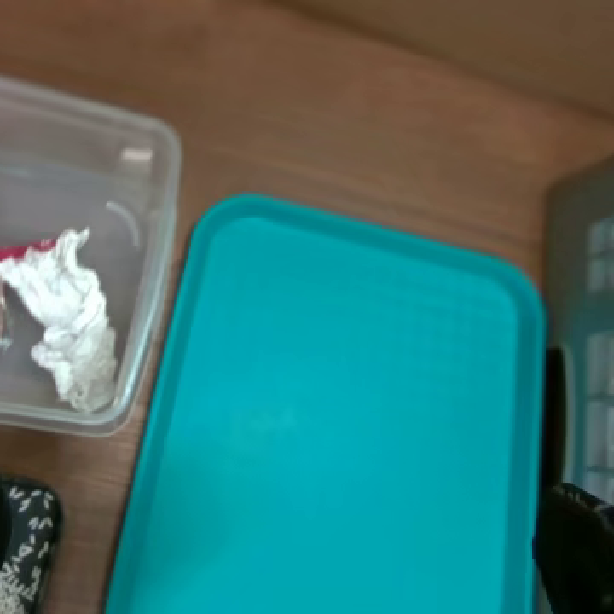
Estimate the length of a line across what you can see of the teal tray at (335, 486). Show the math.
Real span ≈ 30.3 cm
Edges: (154, 403), (539, 420)
Apparent span = √((539 - 154)² + (420 - 403)²) = 385 px
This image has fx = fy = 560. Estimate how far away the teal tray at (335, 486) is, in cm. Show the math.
Depth = focal length × real span / apparent span = 560 × 30.3 / 385 = 44.1 cm
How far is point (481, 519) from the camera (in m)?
0.428
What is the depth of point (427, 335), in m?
0.455
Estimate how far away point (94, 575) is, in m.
0.362
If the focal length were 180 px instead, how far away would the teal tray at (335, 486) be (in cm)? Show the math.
Depth = focal length × real span / apparent span = 180 × 30.3 / 385 = 14.2 cm
